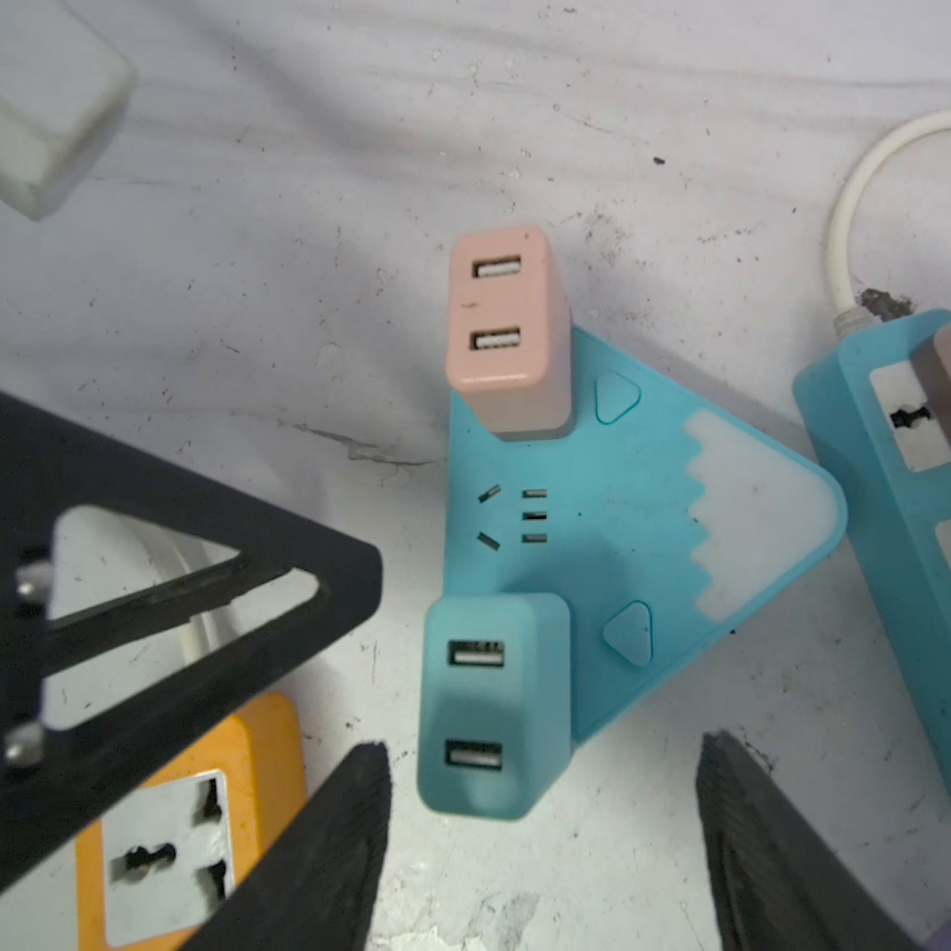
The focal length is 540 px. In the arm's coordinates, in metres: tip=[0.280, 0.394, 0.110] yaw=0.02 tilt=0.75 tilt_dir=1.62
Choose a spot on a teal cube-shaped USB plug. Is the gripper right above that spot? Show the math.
Teal cube-shaped USB plug: pixel (494, 707)
Spot straight below the gripper: (534, 750)
Offset right in the image ≈ -0.008 m
Offset up in the image ≈ 0.008 m
Image right, in the arm's axes = (cos(yaw), sin(yaw)) = (cos(0.02), sin(0.02)) = (1.000, 0.020)
Image up, in the arm's axes = (-sin(yaw), cos(yaw)) = (-0.020, 1.000)
Move = offset right · image right + offset up · image up = -0.008 · (1.000, 0.020) + 0.008 · (-0.020, 1.000) = (-0.008, 0.008) m
Goal = tip + move = (0.280, 0.394) + (-0.008, 0.008) = (0.272, 0.402) m
Distance to move = √((-0.008)² + 0.008²) = 0.011 m
Lined up (within 0.02 m)? 0.011 < 0.02, so yes
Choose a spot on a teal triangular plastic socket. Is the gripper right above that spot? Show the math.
Teal triangular plastic socket: pixel (609, 528)
Spot straight below the gripper: (534, 750)
Offset right in the image ≈ 0.021 m
Offset up in the image ≈ 0.048 m
Image right, in the arm's axes = (cos(yaw), sin(yaw)) = (cos(0.02), sin(0.02)) = (1.000, 0.020)
Image up, in the arm's axes = (-sin(yaw), cos(yaw)) = (-0.020, 1.000)
Move = offset right · image right + offset up · image up = 0.021 · (1.000, 0.020) + 0.048 · (-0.020, 1.000) = (0.020, 0.048) m
Goal = tip + move = (0.280, 0.394) + (0.020, 0.048) = (0.300, 0.442) m
Distance to move = √(0.020² + 0.048²) = 0.052 m
Lined up (within 0.02 m)? 0.052 ≥ 0.02, so no
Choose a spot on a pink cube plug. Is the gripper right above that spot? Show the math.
Pink cube plug: pixel (506, 330)
Spot straight below the gripper: (534, 750)
Offset right in the image ≈ -0.007 m
Offset up in the image ≈ 0.086 m
Image right, in the arm's axes = (cos(yaw), sin(yaw)) = (cos(0.02), sin(0.02)) = (1.000, 0.020)
Image up, in the arm's axes = (-sin(yaw), cos(yaw)) = (-0.020, 1.000)
Move = offset right · image right + offset up · image up = -0.007 · (1.000, 0.020) + 0.086 · (-0.020, 1.000) = (-0.009, 0.086) m
Goal = tip + move = (0.280, 0.394) + (-0.009, 0.086) = (0.271, 0.480) m
Distance to move = √((-0.009)² + 0.086²) = 0.086 m
Lined up (within 0.02 m)? 0.086 ≥ 0.02, so no
